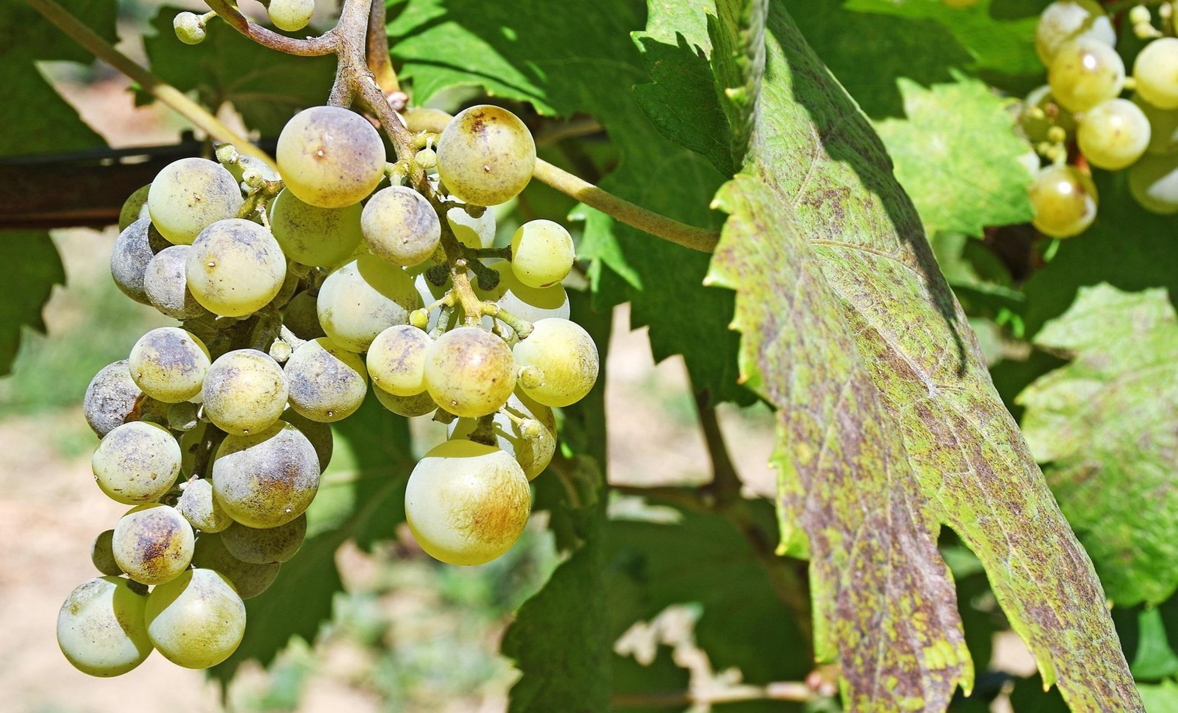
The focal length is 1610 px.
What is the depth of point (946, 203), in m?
0.324
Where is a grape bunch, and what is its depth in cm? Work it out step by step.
Pixel: (312, 363)
Opposite edges: (58, 637), (529, 132)
Size in the image = √((529 − 58)² + (637 − 132)²) = 691 px
Real size ≈ 9.3 cm
Distance = focal length × real size ÷ size in the image = 1610 × 9.3 ÷ 691 = 21.7 cm
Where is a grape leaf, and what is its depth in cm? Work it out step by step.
Pixel: (959, 157)
Opposite edges: (907, 79), (1001, 224)
Size in the image = √((1001 − 907)² + (224 − 79)²) = 173 px
Real size ≈ 3.5 cm
Distance = focal length × real size ÷ size in the image = 1610 × 3.5 ÷ 173 = 32.6 cm
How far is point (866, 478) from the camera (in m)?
0.213
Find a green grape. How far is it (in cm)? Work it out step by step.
Pixel: (467, 502)
Opposite edges: (409, 526), (527, 478)
Size in the image = √((527 − 409)² + (526 − 478)²) = 127 px
Real size ≈ 1.7 cm
Distance = focal length × real size ÷ size in the image = 1610 × 1.7 ÷ 127 = 21.6 cm
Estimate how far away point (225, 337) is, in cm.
22.4
